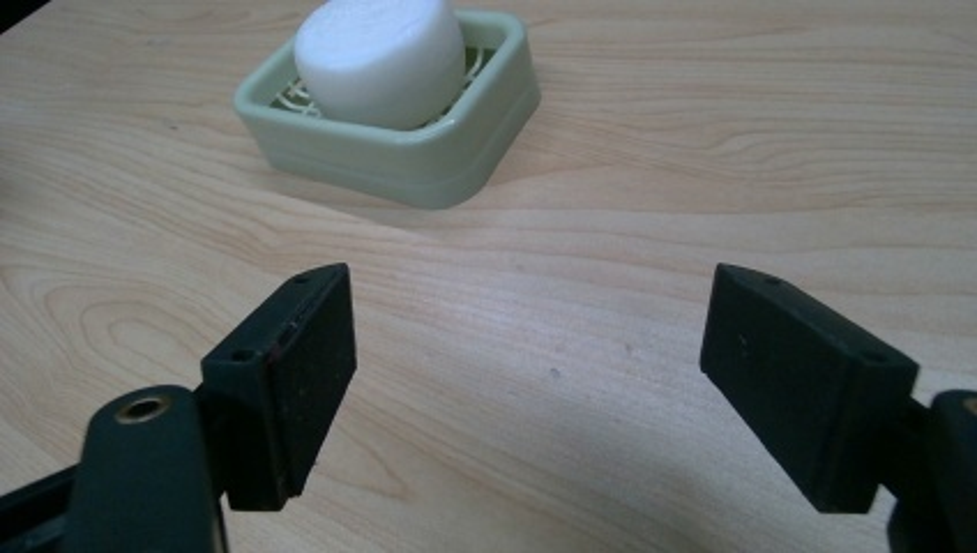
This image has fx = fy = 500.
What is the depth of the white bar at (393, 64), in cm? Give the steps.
Physical span ≈ 6.4 cm
Edge pixels: (296, 64), (464, 64)
Span in pixels = 464 - 296 = 168 px
Depth = focal length * physical span / span in pixels = 500 * 6.4 / 168 = 19.0 cm
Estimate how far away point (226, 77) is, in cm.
30.7
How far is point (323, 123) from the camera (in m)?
0.19
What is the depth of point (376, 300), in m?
0.18
